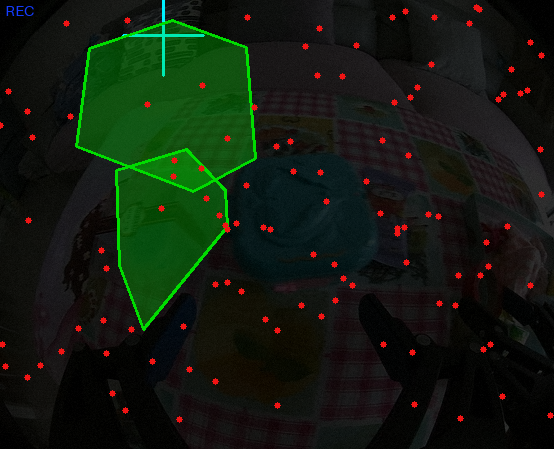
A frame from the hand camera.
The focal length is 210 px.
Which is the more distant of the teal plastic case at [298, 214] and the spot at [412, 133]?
the spot at [412, 133]
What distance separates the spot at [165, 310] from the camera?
17.9 cm
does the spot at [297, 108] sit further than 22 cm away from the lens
yes
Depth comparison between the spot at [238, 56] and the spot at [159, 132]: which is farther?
the spot at [238, 56]
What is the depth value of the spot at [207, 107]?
31.9 cm
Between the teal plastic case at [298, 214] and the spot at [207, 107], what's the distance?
33.7 cm
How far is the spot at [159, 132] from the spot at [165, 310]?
29.7 cm
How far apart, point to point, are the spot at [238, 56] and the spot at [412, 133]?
55.6 cm
